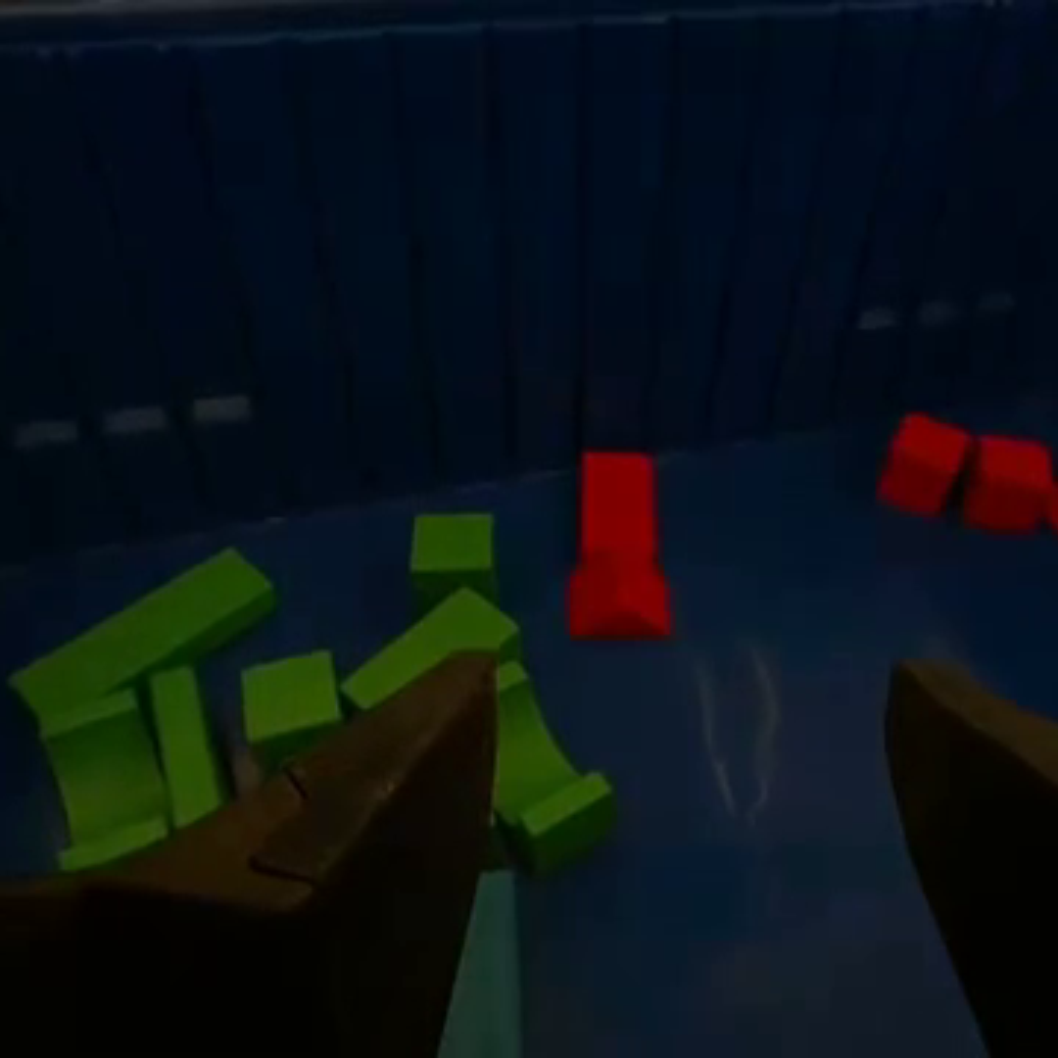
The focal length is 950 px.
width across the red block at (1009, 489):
3.3 cm
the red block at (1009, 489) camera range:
40.7 cm
